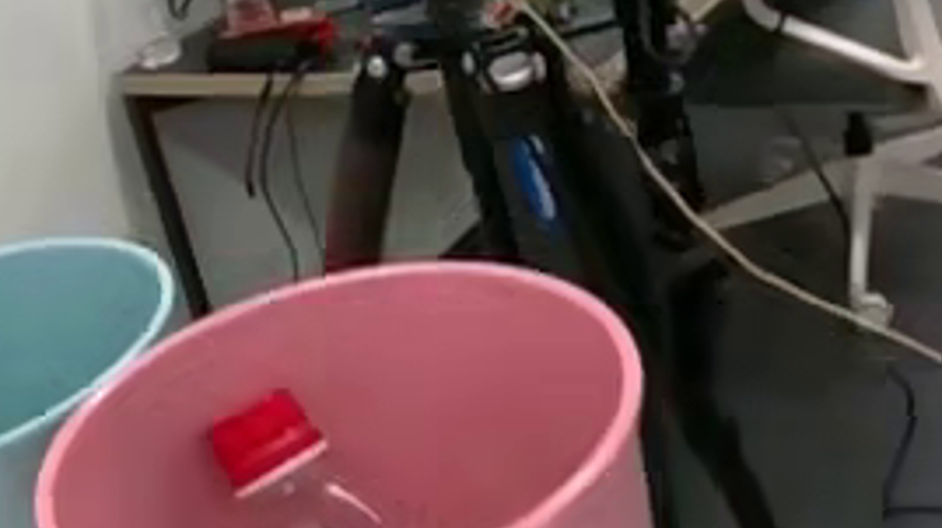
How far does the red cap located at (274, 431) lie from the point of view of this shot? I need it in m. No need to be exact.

0.42 m

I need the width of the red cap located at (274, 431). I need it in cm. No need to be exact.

2 cm

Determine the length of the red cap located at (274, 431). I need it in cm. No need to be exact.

3 cm

